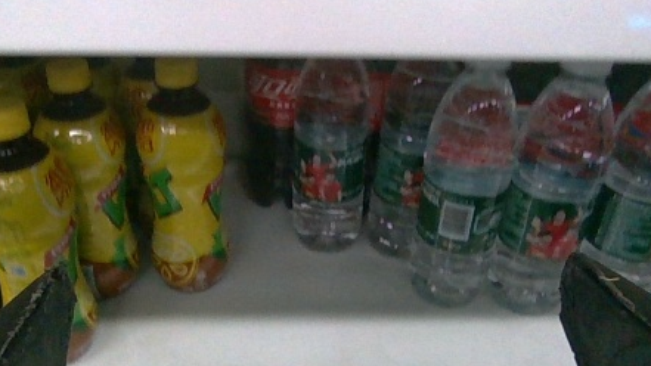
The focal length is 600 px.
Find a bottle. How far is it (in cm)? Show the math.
Location: (566, 137)
Endpoints: (515, 171), (594, 197)
Apparent size = √((594 − 515)² + (197 − 171)²) = 83 px
Actual size ≈ 5.7 cm
Depth = focal length × actual size / apparent size = 600 × 5.7 / 83 = 41.2 cm
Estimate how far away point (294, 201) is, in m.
0.554
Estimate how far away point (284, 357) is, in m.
0.452
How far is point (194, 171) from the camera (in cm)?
44.2
